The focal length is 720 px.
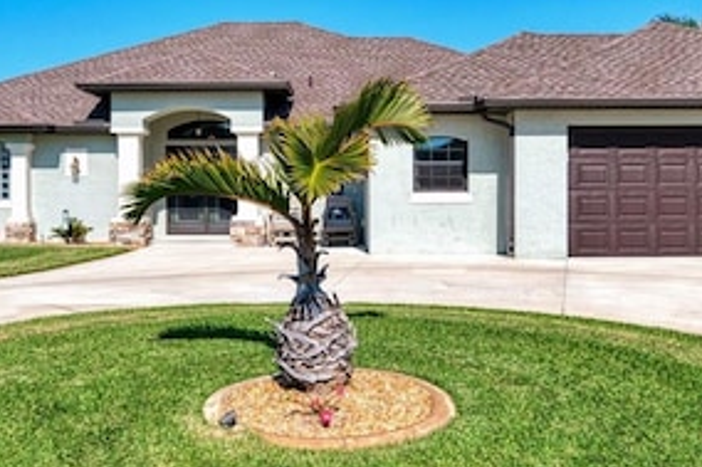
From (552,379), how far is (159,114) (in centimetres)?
1444

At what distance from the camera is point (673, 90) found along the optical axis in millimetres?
14619

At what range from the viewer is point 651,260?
47.4ft

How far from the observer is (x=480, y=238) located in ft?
51.3

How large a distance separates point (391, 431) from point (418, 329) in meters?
3.11

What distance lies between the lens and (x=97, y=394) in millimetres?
5637

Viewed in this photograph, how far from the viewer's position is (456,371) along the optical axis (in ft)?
20.3

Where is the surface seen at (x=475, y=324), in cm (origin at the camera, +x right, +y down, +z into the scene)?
(141, 102, 817)

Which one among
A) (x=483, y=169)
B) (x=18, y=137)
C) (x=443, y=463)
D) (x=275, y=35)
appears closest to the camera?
(x=443, y=463)

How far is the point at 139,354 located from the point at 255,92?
12.2 metres

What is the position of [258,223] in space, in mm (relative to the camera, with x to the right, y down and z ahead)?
(-2410, -281, 18697)

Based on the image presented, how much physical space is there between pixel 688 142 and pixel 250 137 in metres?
10.1

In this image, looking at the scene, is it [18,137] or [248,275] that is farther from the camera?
[18,137]

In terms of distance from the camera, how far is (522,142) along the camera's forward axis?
14.7m

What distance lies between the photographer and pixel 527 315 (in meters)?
8.84

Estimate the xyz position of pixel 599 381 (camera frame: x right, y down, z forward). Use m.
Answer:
(2.03, 1.21, 5.95)

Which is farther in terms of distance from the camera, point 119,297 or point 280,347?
point 119,297

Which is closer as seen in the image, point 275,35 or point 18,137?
point 18,137

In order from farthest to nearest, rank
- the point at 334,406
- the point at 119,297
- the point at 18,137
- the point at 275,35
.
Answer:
the point at 275,35, the point at 18,137, the point at 119,297, the point at 334,406

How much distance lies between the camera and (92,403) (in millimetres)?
5415

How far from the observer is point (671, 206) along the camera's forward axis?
1487 centimetres

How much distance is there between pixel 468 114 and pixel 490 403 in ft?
35.3

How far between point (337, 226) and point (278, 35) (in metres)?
9.82
